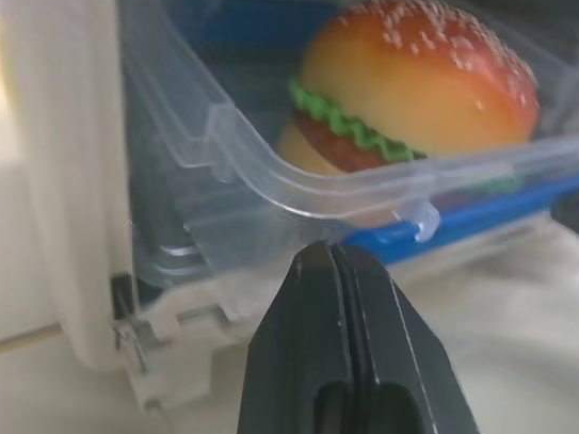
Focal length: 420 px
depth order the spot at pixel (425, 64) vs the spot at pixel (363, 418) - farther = spot at pixel (425, 64)
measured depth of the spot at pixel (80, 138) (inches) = 3.4
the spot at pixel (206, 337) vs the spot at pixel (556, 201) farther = spot at pixel (556, 201)
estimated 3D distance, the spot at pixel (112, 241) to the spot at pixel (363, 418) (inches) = 3.0
